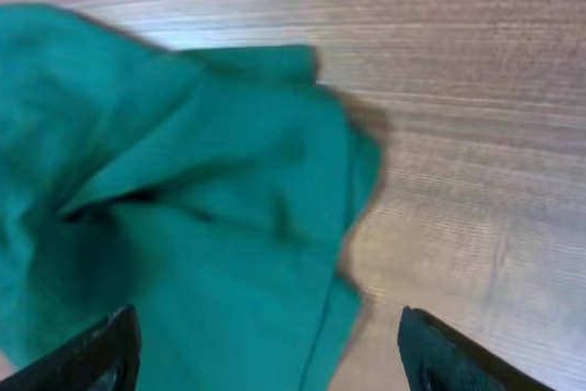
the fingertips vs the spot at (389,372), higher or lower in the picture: Higher.
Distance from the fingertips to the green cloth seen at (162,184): 9.4 inches.
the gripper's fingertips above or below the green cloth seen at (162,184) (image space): Below.
